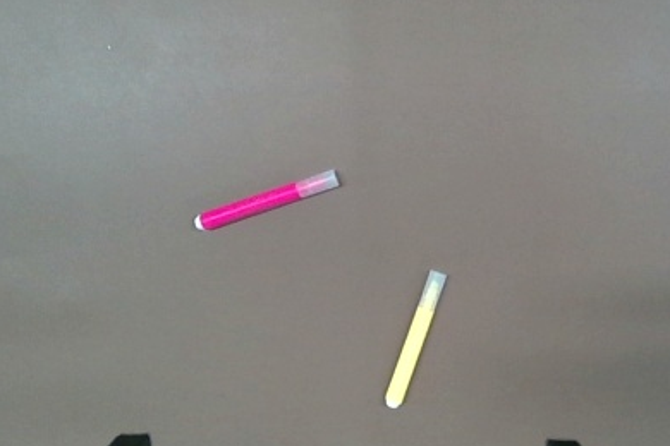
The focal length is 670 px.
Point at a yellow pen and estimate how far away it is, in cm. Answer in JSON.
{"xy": [416, 340], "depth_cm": 60.9}
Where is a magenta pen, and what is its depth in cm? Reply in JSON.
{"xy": [270, 204], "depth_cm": 60.0}
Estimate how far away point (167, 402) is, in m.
0.621
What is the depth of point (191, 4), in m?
0.585
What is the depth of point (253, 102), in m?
0.592
